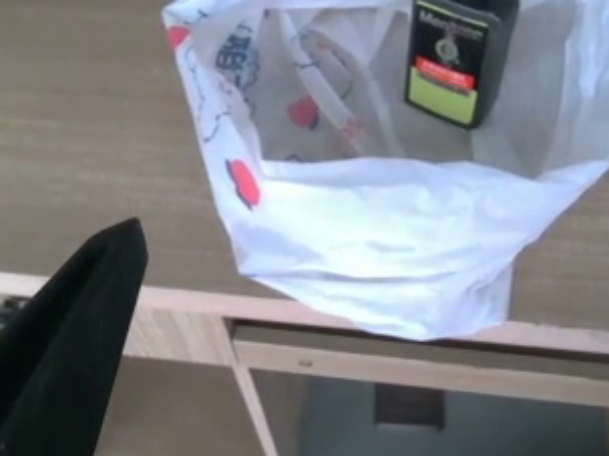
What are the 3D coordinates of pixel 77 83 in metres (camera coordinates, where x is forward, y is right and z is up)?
(0.537, -0.178, 0.113)

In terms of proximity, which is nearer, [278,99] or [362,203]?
[362,203]

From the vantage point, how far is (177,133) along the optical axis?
50.0cm

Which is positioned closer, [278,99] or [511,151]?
[511,151]

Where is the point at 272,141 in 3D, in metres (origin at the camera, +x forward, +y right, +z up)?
(0.478, -0.022, 0.061)

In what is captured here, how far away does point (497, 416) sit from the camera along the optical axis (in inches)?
42.45

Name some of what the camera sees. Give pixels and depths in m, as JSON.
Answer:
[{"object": "bag", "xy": [378, 193], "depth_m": 0.337}]

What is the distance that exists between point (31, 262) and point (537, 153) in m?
0.349

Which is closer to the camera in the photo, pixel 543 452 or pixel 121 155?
pixel 121 155

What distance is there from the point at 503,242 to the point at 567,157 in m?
0.096

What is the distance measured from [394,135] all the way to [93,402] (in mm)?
407

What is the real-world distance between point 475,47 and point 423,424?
779mm

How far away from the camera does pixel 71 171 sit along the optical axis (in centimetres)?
48.2

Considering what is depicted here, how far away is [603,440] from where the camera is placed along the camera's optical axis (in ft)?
3.430

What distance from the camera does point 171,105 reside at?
20.38 inches

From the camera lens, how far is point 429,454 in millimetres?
1048

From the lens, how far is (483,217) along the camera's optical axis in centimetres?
35.4

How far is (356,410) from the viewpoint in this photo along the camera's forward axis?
109.7cm
